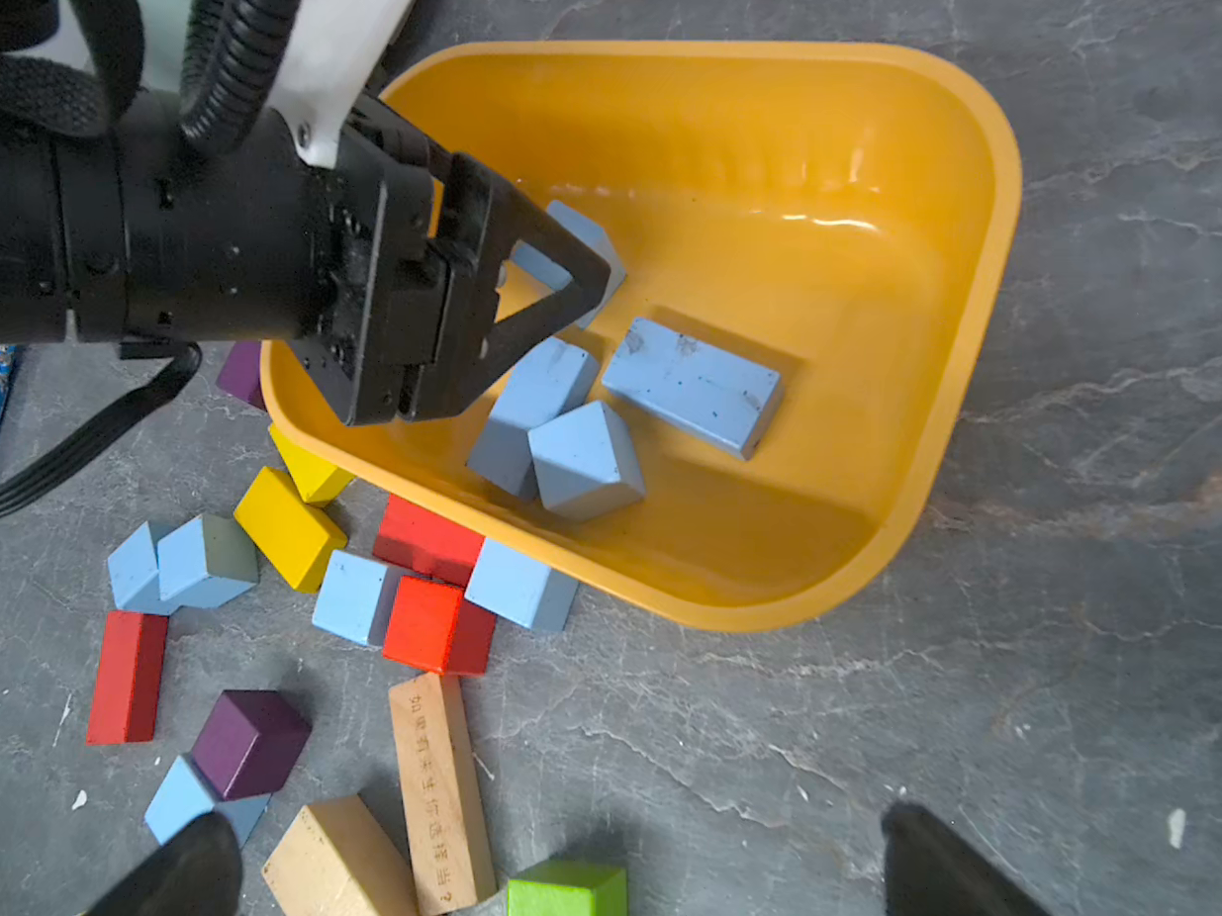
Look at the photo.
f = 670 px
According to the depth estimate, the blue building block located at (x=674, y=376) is 24.1 cm from the camera.
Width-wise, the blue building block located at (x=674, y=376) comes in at 3.0 cm.
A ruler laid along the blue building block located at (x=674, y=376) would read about 6.1 cm.
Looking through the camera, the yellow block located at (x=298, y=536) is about 30.5 cm away.
